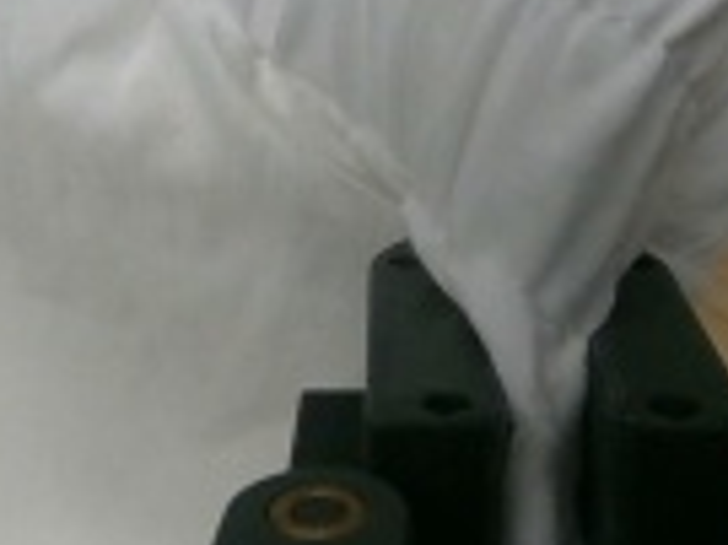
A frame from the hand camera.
The depth of the point at (2, 89) is 11.5 centimetres.
The vector from the point at (601, 499) to the point at (18, 132) has a length of 6.9 centimetres.
The image puts the point at (40, 67) at a depth of 11.3 centimetres.
